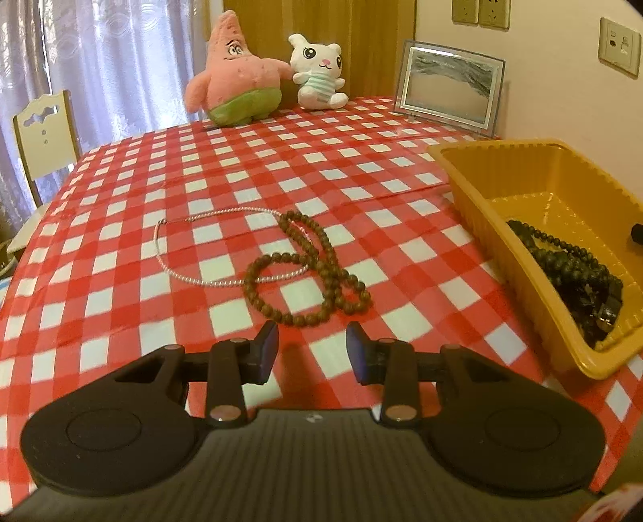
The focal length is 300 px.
Q1. Tell me the distance between the camera and the point at (162,490).
A1. 34 mm

Q2. Tell me the distance between the camera and the white bunny plush at (319,72).
A2. 531 mm

Q3. Tell me the distance between the camera and the pink star plush at (237,80).
A3. 457 mm

Q4. Tell me the distance between the camera and the point at (300,326).
A4. 191 mm

